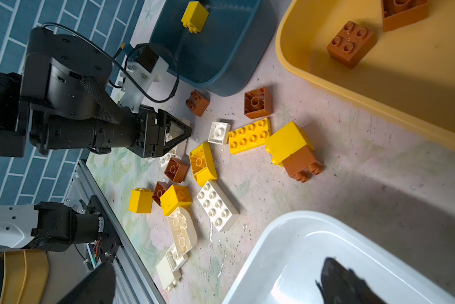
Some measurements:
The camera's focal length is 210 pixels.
So in this frame, is the gripper off to the right or the left of the dark blue plastic tub at <218, 54>?
Answer:
left
Would the gripper fingertips overshoot the yellow lego at <195, 15> given a forward move of 230 mm? True or false?
Answer:
False
Can you tell me whether the small yellow plastic brick at <249, 137> is more than 300 mm from the gripper's fingertips in a straight line? True or false?
Answer:
False
Given the dark blue plastic tub at <218, 54>, is the small yellow plastic brick at <249, 137> down or up from it in the picture?
Answer:
down
Direction in the image for moving the yellow lego at <195, 15> to the small yellow plastic brick at <249, 137>? Answer up or down.
Answer:
down
